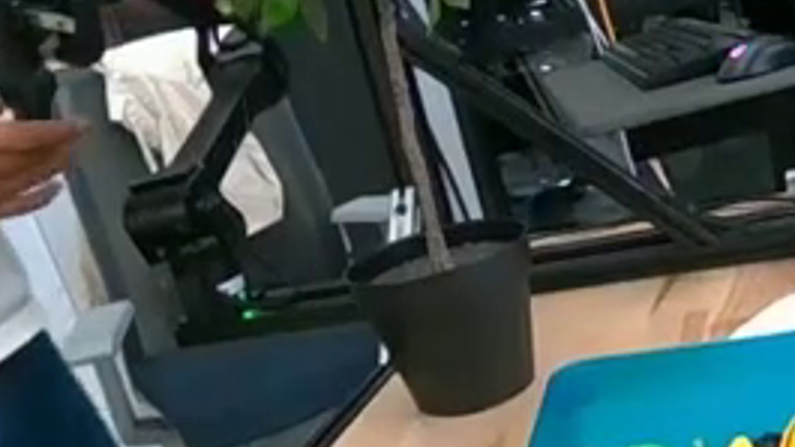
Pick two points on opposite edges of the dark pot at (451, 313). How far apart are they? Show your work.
Physical size ≈ 9.4 cm
Opposite edges: (385, 341), (529, 300)
Apparent size = √((529 − 385)² + (341 − 300)²) = 150 px
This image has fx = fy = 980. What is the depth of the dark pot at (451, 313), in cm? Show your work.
Distance = focal length × physical size / apparent size = 980 × 9.4 / 150 = 61.4 cm
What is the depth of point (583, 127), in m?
1.167
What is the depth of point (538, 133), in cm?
75.4
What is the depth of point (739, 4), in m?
1.559
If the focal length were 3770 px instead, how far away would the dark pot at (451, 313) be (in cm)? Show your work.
Distance = focal length × physical size / apparent size = 3770 × 9.4 / 150 = 236.3 cm
